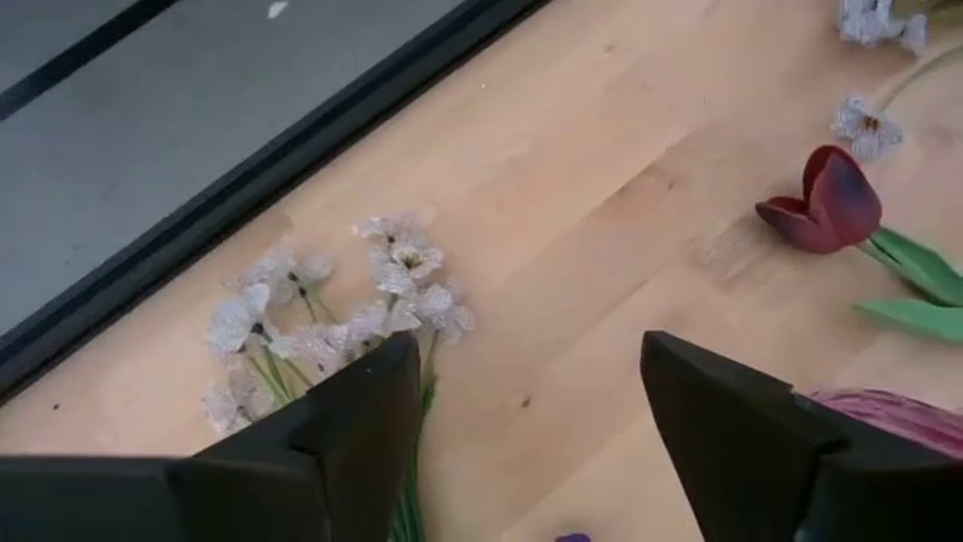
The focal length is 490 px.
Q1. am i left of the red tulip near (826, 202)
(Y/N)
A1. Y

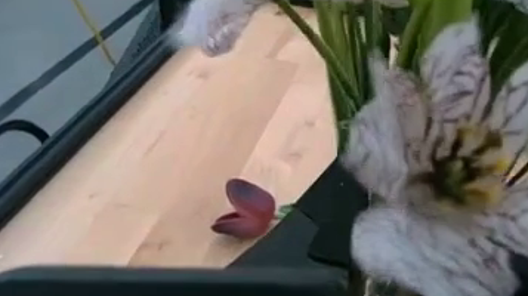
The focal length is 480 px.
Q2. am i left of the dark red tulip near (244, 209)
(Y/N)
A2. N

